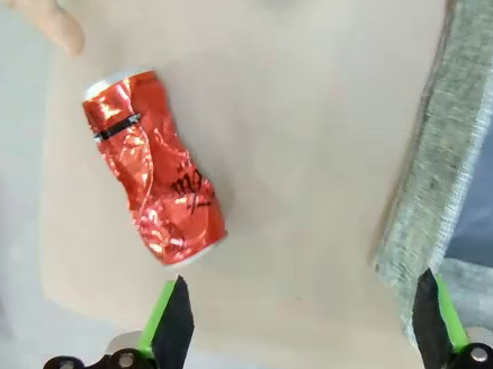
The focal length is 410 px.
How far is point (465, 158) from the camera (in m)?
0.19
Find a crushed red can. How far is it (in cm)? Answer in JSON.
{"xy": [175, 207], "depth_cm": 25.1}
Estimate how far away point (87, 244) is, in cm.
31.1
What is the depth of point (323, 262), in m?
0.30
